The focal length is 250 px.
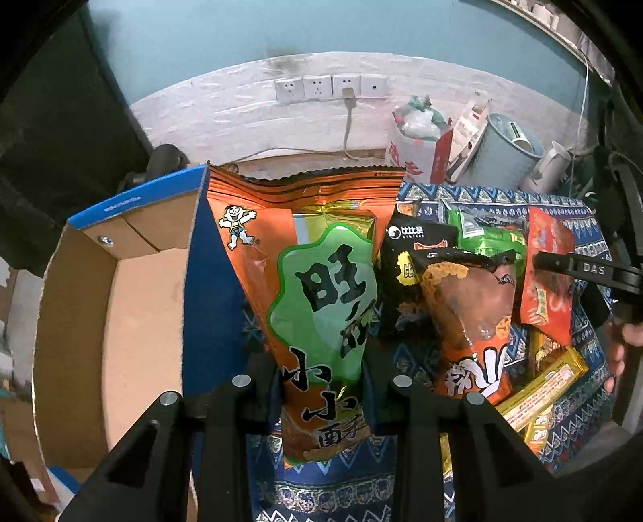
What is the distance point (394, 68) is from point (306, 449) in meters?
0.843

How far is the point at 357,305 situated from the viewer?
8.4 cm

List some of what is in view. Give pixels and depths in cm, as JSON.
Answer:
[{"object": "orange bag", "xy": [318, 305], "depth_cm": 8.0}, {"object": "cardboard box", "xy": [133, 305], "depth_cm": 24.6}, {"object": "tall snack bag", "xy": [318, 281], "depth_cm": 8.1}]

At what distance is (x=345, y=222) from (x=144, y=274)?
11.77 inches

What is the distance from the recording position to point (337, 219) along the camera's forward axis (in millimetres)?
86

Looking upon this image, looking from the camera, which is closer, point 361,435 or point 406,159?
point 361,435

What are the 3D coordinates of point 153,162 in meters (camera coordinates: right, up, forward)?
(-0.560, 0.367, 0.636)

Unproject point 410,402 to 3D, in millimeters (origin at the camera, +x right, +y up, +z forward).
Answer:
(28, -41, 65)

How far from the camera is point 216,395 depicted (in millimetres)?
67

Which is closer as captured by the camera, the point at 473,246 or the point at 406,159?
the point at 473,246

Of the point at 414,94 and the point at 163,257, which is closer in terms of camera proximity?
the point at 163,257

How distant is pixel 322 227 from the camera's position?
83mm

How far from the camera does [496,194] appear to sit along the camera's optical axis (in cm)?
27.2

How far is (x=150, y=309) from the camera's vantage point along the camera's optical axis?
243 mm

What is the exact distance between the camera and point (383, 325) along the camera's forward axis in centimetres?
21.6

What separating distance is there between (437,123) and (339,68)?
33.2 centimetres

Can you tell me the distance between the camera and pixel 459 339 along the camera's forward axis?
0.483 ft
